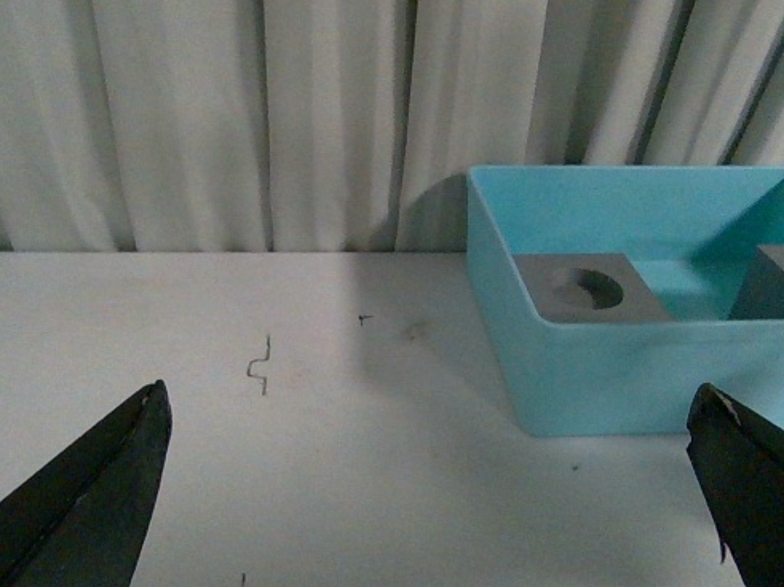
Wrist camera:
Operator: Say the depth of the gray cube at pixel x=591, y=287. I need it in inches.
Robot: 18.1
Operator: Estimate the left/right move needed to align the gripper with the gray cube at pixel x=591, y=287. I need it in inches. Use signs: + is right.
Robot: +6.3
